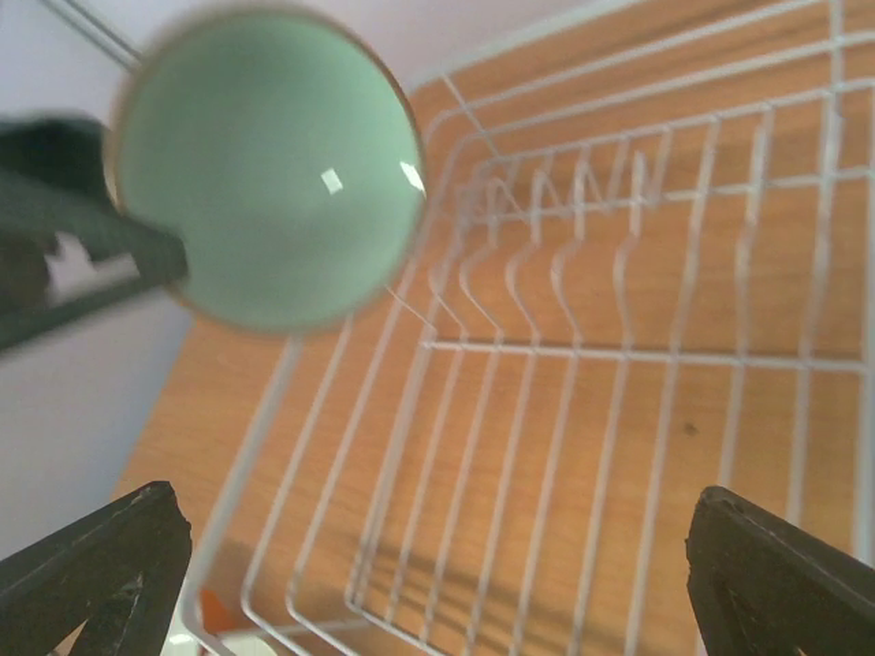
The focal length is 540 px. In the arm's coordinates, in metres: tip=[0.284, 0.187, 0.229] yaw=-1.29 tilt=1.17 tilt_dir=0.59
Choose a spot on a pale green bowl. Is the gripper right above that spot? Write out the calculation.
Pale green bowl: pixel (263, 142)
Spot straight below the gripper: (721, 630)
Offset right in the image: about -0.084 m
Offset up in the image: about 0.164 m
Image right, in the arm's axes = (cos(yaw), sin(yaw)) = (cos(-1.29), sin(-1.29)) = (0.277, -0.961)
Image up, in the arm's axes = (-sin(yaw), cos(yaw)) = (0.961, 0.277)
Move = offset right * image right + offset up * image up = -0.084 * (0.277, -0.961) + 0.164 * (0.961, 0.277) = (0.134, 0.126) m
New position = tip + move = (0.284, 0.187) + (0.134, 0.126) = (0.418, 0.313) m
Distance to move = sqrt(0.134^2 + 0.126^2) = 0.184 m
Lined up (within 0.02 m)? 0.184 >= 0.02, so no
